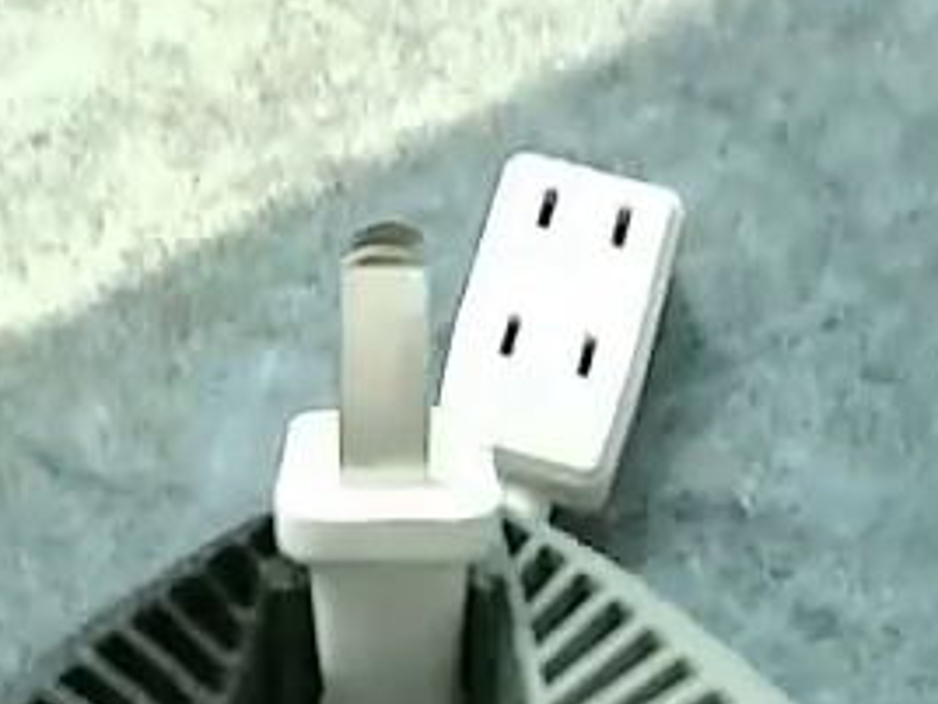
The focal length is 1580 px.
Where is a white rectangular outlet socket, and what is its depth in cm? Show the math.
Location: (561, 334)
Opposite edges: (516, 478), (598, 173)
Size in pixels = sqrt((598 - 516)^2 + (478 - 173)^2) = 316 px
True size: about 5.0 cm
Distance from the camera = focal length * true size / size in pixels = 1580 * 5.0 / 316 = 25.0 cm
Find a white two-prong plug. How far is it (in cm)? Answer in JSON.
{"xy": [397, 551], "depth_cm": 11.6}
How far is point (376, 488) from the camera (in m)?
0.118
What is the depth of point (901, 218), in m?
0.270
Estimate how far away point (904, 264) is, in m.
0.265
